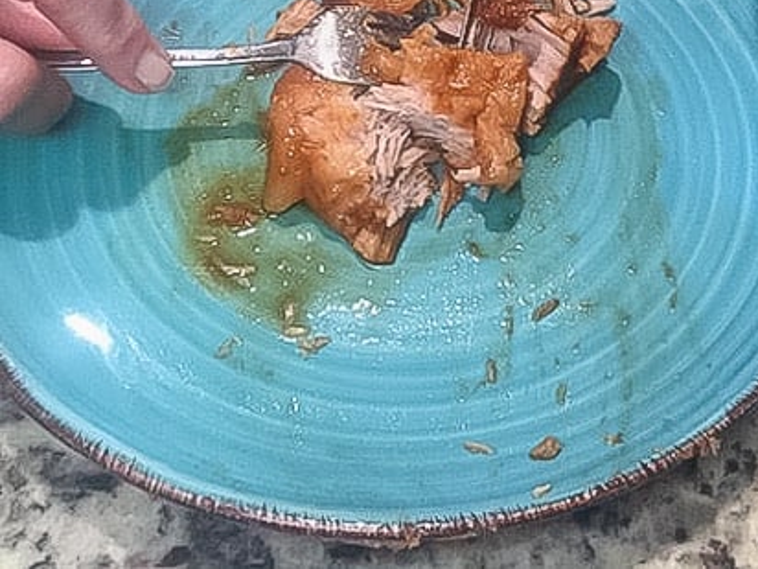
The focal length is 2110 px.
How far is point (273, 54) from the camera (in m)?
0.681
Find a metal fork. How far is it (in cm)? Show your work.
Pixel: (304, 46)
Edge pixels: (46, 65), (407, 32)
Apparent size = sqrt((407 - 46)^2 + (65 - 32)^2) = 363 px
True size ≈ 11.8 cm
Depth = focal length * true size / apparent size = 2110 * 11.8 / 363 = 68.6 cm
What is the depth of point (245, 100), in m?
0.688
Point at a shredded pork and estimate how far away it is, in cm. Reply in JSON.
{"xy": [429, 83], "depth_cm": 67.6}
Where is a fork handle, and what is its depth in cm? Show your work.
Pixel: (183, 56)
Edge pixels: (39, 61), (293, 52)
Apparent size = sqrt((293 - 39)^2 + (61 - 52)^2) = 254 px
True size ≈ 8.1 cm
Depth = focal length * true size / apparent size = 2110 * 8.1 / 254 = 67.3 cm
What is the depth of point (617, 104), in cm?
69.5
